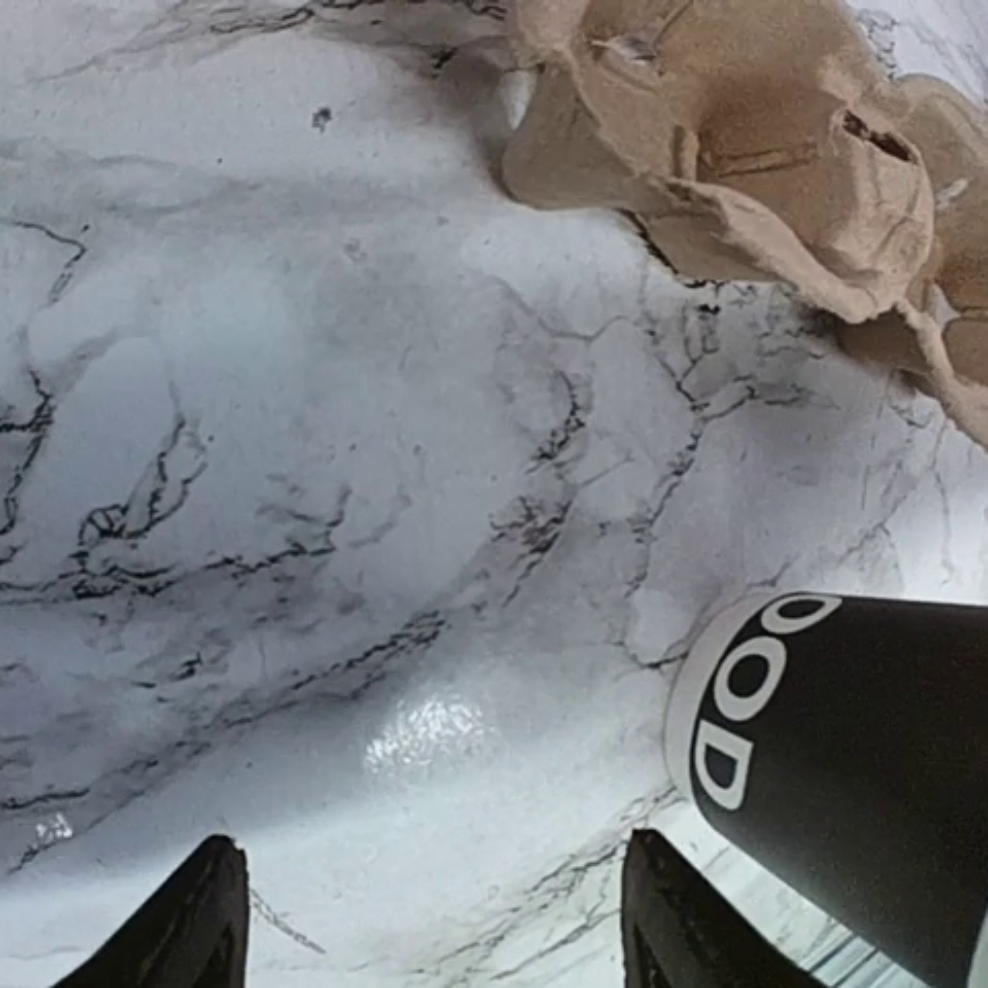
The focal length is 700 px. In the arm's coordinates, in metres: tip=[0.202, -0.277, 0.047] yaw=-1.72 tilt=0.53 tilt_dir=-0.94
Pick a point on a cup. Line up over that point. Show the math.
Cup: at (877, 746)
Where the gripper would land: (357, 769)
Error right in the image: about 0.076 m
Error up in the image: about 0.009 m
Image right, in the arm's axes = (cos(yaw), sin(yaw)) = (cos(-1.72), sin(-1.72)) = (-0.149, -0.989)
Image up, in the arm's axes = (-sin(yaw), cos(yaw)) = (0.989, -0.149)
Move = error right * image right + error up * image up = 0.076 * (-0.149, -0.989) + 0.009 * (0.989, -0.149) = (-0.002, -0.077) m
Target = tip + move = (0.202, -0.277) + (-0.002, -0.077) = (0.200, -0.354) m
Length of the move = sqrt((-0.002)^2 + (-0.077)^2) = 0.077 m
Lined up already (within 0.02 m)? 0.077 >= 0.02, so no
